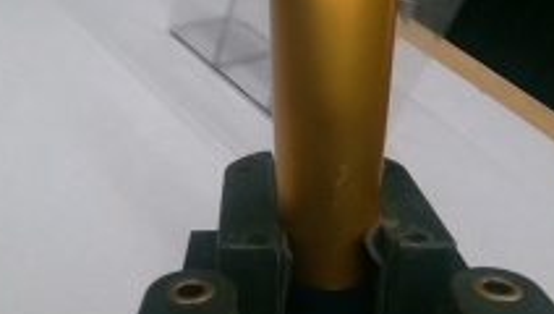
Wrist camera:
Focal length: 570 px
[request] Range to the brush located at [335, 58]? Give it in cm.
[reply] 7.3
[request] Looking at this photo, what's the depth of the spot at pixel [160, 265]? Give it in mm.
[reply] 198
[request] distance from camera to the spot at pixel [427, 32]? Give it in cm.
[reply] 25.6
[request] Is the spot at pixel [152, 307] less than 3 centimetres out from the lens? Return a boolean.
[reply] False
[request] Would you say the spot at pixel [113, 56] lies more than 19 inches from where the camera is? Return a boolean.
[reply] False
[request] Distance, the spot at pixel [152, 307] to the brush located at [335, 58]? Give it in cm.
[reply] 3.8
